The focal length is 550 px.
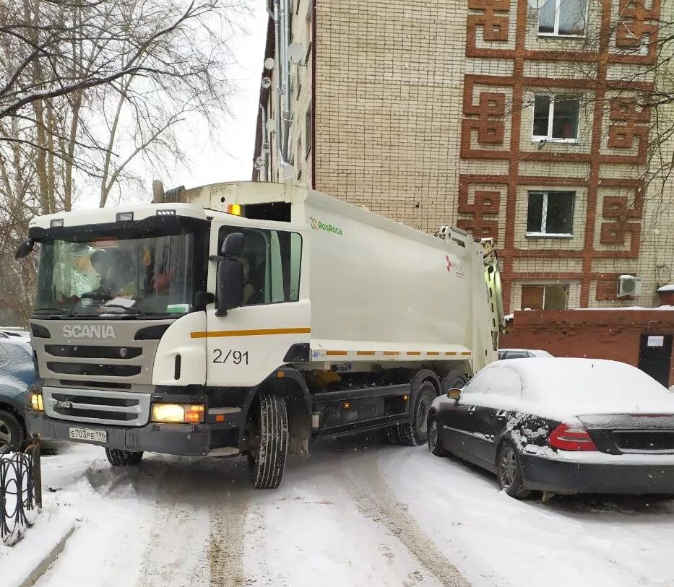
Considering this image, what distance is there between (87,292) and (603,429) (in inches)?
186

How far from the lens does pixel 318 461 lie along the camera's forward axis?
6.91 m

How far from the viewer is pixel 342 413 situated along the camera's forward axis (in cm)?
643

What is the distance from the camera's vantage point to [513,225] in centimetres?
1552

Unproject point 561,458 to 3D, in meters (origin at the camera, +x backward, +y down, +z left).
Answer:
(-4.57, 1.39, -1.88)

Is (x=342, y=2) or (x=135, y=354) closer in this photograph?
(x=135, y=354)

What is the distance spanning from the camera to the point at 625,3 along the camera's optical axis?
840 cm

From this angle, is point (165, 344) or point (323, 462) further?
point (323, 462)

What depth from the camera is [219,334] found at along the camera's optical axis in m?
4.91

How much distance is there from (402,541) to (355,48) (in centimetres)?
1339

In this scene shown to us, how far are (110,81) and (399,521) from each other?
8.13 metres

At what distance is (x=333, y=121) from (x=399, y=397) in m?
9.35

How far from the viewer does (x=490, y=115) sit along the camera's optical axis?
49.5 ft

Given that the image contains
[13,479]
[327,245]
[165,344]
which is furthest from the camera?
[327,245]

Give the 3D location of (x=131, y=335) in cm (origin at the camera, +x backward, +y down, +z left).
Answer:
(-470, 36, 177)

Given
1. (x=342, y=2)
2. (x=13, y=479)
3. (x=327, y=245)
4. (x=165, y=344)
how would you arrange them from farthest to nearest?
(x=342, y=2) > (x=327, y=245) > (x=165, y=344) > (x=13, y=479)

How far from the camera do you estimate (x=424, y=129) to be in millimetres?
15008

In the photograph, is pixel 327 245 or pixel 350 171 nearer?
pixel 327 245

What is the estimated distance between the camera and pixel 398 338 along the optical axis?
762cm

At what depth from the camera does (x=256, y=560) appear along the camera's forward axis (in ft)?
12.6

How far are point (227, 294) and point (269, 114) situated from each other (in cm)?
2733

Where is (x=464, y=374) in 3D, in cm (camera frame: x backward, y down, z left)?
(-960, 142, -225)

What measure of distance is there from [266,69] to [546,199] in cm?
1743
